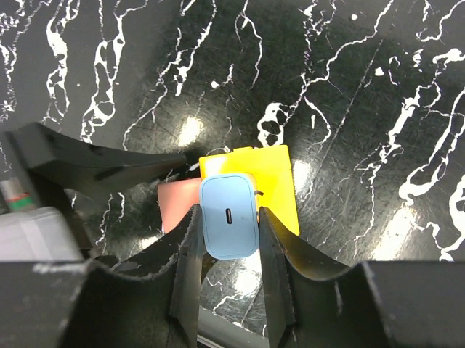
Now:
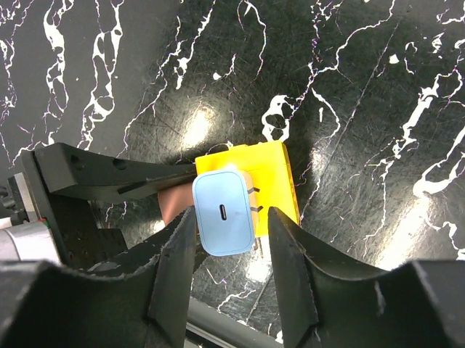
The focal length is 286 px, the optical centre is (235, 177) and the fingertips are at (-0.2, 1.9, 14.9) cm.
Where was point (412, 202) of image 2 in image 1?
[398, 204]
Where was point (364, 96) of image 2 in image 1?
[353, 104]
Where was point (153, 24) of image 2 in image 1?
[155, 34]
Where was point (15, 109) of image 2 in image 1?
[14, 113]
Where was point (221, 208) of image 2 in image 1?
[227, 212]
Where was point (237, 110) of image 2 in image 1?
[234, 117]
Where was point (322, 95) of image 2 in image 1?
[314, 103]
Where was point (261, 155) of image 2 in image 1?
[265, 159]
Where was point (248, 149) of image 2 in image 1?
[252, 152]
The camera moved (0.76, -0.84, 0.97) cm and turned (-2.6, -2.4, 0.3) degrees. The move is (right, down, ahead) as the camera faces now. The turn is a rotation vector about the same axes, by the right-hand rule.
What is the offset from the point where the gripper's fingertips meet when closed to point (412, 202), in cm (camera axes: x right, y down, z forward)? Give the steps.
Match in image 1: (398, 204)
Lens distortion: small
Without the rotation = (398, 204) rotated by (2.6, 2.4, -0.3) degrees = (414, 191)
Shift in y = 191 - 202 = -11 px
Pixels from centre = 191 - 177 = 14 px
Depth = (focal length * move down - pixels from centre * move ahead) / shift = (286 * (-0.84) - 14 * 0.97) / (-11) = (-240.24 - 13.58) / (-11) = -253.82 / (-11) = 23.1 cm
Right of the camera ≈ 14.5 cm
Down from the camera ≈ 2.1 cm
From the fingertips = (right, down, depth) - fingertips = (14.5, 2.1, 23.1) - (-0.2, 1.9, 14.9) = (14.7, 0.2, 8.2) cm
Would closing now pinch that exact spot? no
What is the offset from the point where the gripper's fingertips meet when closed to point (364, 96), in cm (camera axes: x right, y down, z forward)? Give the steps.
Match in image 1: (353, 104)
Lens distortion: small
Without the rotation = (353, 104) rotated by (2.6, 2.4, -0.3) degrees = (368, 88)
Shift in y = 88 - 96 = -8 px, too small to triangulate
Depth by eye ≈ 21.8 cm
Right of the camera = (x - centre x) * depth / focal length = (364 - 235) * 21.8 / 286 = 9.8 cm
Down from the camera = (y - centre y) * depth / focal length = (96 - 177) * 21.8 / 286 = -6.2 cm
From the fingertips = (right, down, depth) - fingertips = (9.8, -6.2, 21.8) - (-0.2, 1.9, 14.9) = (10.0, -8.1, 6.9) cm
Would closing now pinch that exact spot? no
